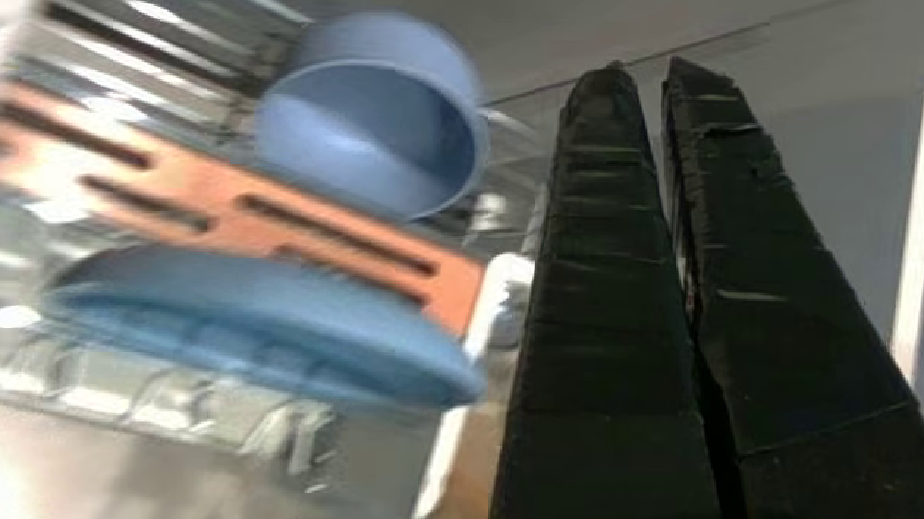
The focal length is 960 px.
In reality, the bowl @ (370,109) is ten centimetres wide.
The bowl @ (370,109) appears at a camera distance of forty-seven centimetres.
